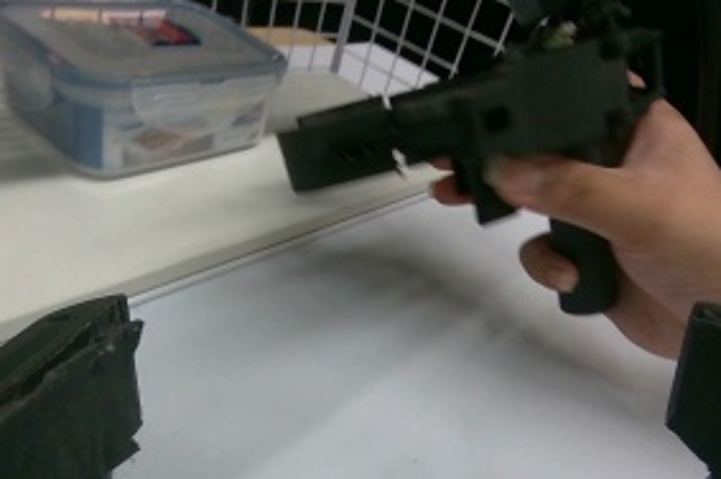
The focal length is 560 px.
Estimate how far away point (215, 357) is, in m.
0.21
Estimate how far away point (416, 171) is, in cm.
35.6
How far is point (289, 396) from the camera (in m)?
0.21
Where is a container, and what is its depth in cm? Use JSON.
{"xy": [128, 77], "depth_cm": 22.5}
